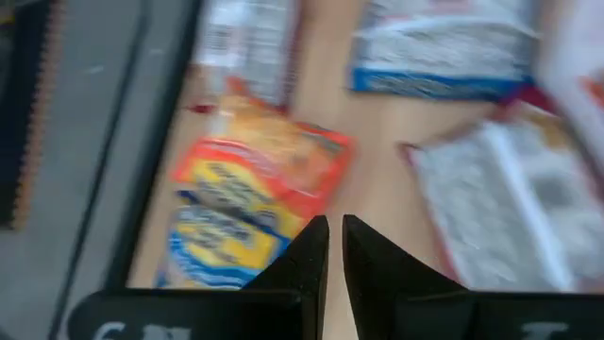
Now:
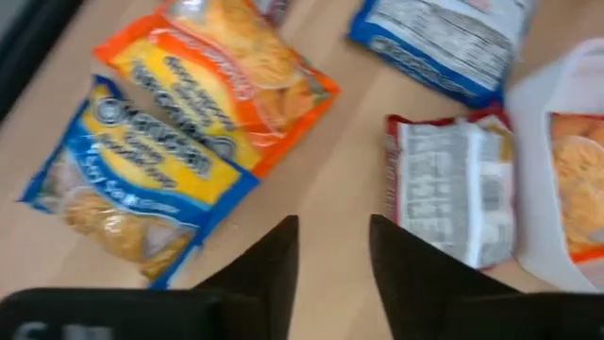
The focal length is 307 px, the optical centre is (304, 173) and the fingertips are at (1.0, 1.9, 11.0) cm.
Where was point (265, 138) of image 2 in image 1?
[299, 201]
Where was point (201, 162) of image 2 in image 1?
[247, 237]
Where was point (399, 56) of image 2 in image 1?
[400, 85]
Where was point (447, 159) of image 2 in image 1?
[477, 169]
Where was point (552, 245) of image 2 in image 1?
out of view
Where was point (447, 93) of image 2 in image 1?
[464, 98]
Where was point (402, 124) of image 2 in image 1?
[415, 151]
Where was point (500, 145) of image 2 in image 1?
[541, 135]
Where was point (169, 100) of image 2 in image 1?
[220, 194]
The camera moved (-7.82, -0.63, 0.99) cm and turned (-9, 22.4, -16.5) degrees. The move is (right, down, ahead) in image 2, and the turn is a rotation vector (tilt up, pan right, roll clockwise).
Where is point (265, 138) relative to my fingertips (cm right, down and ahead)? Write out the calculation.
Match in image 1: (299, 201)
Lens distortion: small
Without the rotation = (299, 201) rotated by (9, -22.4, 16.5) degrees = (172, 132)
Shift in x = 172 - 265 = -93 px
Pixels from centre = 172 - 304 = -132 px
Depth = (focal length * move right - pixels from centre * move ahead) / shift = (307 * (-7.82) - (-132) * 0.99) / (-93) = (-2400.74 - (-130.68)) / (-93) = -2270.06 / (-93) = 24.4 cm
Right of the camera = (x - centre x) * depth / focal length = (265 - 304) * 24.4 / 307 = -3.1 cm
Down from the camera = (y - centre y) * depth / focal length = (138 - 173) * 24.4 / 307 = -2.8 cm
From the fingertips = (right, down, depth) - fingertips = (-3.1, -2.8, 24.4) - (1.0, 1.9, 11.0) = (-4.1, -4.7, 13.4) cm
Is that point where the fingertips would close? no
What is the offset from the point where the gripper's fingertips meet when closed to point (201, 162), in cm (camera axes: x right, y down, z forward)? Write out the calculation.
Match in image 1: (247, 237)
Lens distortion: small
Without the rotation = (247, 237) rotated by (9, -22.4, 16.5) degrees = (97, 154)
Shift in x = 97 - 201 = -104 px
Pixels from centre = 97 - 304 = -207 px
Depth = (focal length * move right - pixels from centre * move ahead) / shift = (307 * (-7.82) - (-207) * 0.99) / (-104) = (-2400.74 - (-204.93)) / (-104) = -2195.81 / (-104) = 21.1 cm
Right of the camera = (x - centre x) * depth / focal length = (201 - 304) * 21.1 / 307 = -7.1 cm
Down from the camera = (y - centre y) * depth / focal length = (162 - 173) * 21.1 / 307 = -0.8 cm
From the fingertips = (right, down, depth) - fingertips = (-7.1, -0.8, 21.1) - (1.0, 1.9, 11.0) = (-8.1, -2.7, 10.1) cm
Is that point where the fingertips would close? no
